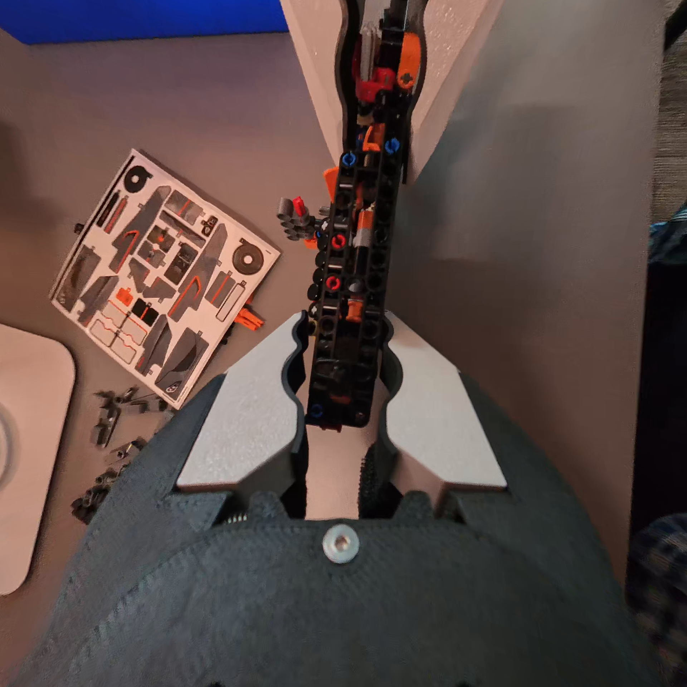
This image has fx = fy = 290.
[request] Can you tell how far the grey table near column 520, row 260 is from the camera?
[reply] 7.7 in.
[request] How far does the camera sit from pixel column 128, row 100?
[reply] 9.8 in.
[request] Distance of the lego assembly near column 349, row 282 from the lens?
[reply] 4.2 in.
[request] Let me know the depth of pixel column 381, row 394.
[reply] 8.2 in.
